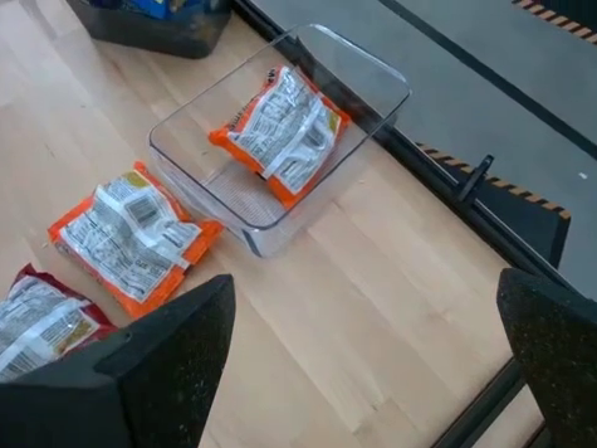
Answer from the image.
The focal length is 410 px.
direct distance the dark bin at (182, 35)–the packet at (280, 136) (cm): 22.6
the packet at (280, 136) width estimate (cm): 10.4
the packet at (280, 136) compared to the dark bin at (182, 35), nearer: packet
